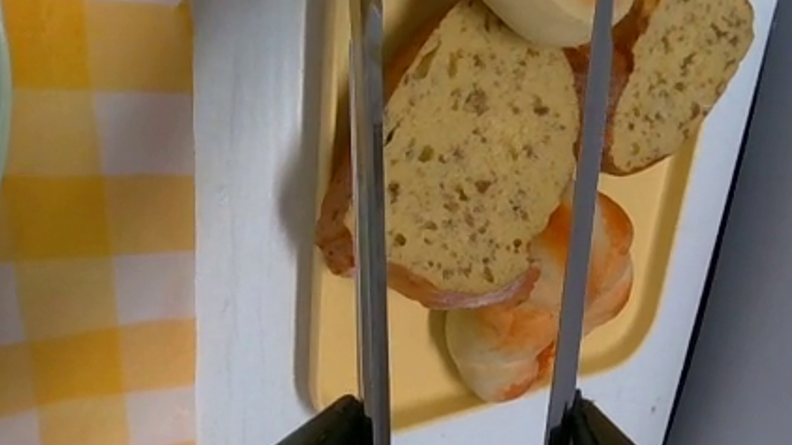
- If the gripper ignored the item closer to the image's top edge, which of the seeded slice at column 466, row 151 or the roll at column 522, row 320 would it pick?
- the roll
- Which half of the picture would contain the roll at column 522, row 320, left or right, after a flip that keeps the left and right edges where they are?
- right
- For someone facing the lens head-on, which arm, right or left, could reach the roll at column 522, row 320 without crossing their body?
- left
